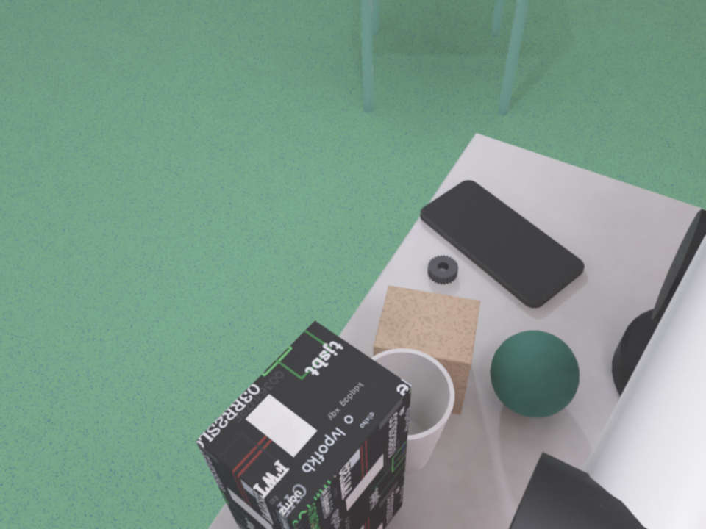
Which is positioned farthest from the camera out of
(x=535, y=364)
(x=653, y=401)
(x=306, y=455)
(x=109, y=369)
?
(x=109, y=369)

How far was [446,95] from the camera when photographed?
1.998 meters

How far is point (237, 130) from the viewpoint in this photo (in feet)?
6.328

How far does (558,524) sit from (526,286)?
39.2 cm

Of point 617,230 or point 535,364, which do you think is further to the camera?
point 617,230

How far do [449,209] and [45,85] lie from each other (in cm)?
180.7

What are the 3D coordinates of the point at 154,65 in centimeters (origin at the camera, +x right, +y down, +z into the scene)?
(-61.1, -61.4, 212.8)

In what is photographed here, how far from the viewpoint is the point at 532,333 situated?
20.59 inches

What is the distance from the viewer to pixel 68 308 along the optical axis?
5.135ft

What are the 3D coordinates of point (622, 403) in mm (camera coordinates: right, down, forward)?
(111, 58, 285)

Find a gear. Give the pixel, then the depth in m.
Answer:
(440, 274), 0.623 m

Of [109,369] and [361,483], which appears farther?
[109,369]

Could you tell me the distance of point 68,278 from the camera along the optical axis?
5.312 feet

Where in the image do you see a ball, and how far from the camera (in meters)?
(535, 374), 0.499 meters

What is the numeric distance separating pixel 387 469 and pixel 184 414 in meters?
1.060

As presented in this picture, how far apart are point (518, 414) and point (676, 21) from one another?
2.092 m

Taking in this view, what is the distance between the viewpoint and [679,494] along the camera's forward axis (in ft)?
0.801

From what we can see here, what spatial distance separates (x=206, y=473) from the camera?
1314 mm

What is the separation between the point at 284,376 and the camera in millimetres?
366
